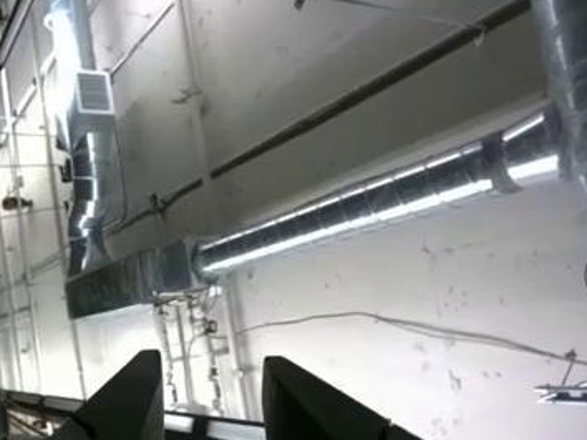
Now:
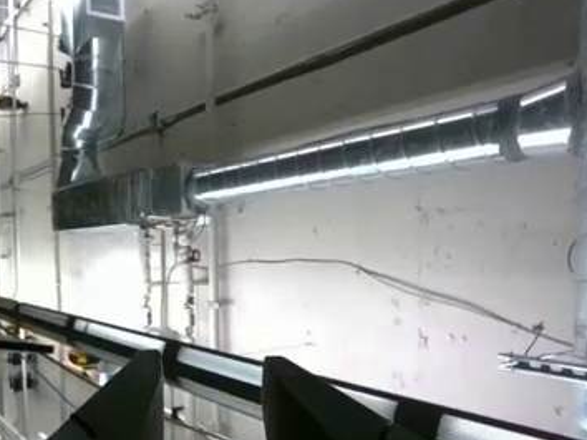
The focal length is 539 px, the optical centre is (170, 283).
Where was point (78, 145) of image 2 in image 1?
[85, 234]
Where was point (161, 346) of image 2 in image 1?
[189, 422]
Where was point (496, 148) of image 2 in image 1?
[489, 183]
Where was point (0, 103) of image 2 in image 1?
[6, 204]
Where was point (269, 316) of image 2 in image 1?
hidden
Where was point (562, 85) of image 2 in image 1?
[540, 117]
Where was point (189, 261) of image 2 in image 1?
[207, 332]
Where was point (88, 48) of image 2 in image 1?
[84, 143]
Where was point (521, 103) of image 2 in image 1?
[504, 139]
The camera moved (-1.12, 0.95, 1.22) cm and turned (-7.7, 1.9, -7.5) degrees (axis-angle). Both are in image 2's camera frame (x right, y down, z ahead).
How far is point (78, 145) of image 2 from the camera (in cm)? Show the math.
Match in image 1: (85, 234)
Lens distortion: small
With the camera's turn undone = (85, 234) rotated by (7.7, -1.9, 7.5) degrees = (77, 147)
Parallax in y = 147 − 145 = 2 px, too small to triangulate
Depth ≈ 392.4 cm
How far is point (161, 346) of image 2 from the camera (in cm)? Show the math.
Match in image 1: (189, 422)
Lens distortion: small
With the camera's turn undone = (189, 422) rotated by (7.7, -1.9, 7.5) degrees = (158, 347)
Parallax in x = 158 − 161 = -3 px, too small to triangulate
Depth ≈ 222.7 cm
